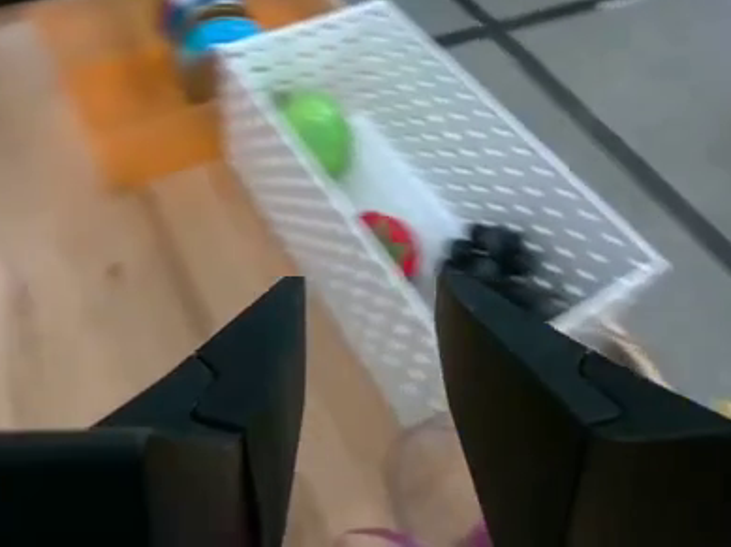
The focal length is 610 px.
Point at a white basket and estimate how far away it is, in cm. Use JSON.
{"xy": [455, 162], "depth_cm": 46.9}
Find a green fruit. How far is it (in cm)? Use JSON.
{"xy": [314, 115], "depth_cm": 45.2}
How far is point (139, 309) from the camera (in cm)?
43.3
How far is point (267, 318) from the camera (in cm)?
8.5
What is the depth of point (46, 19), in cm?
53.9
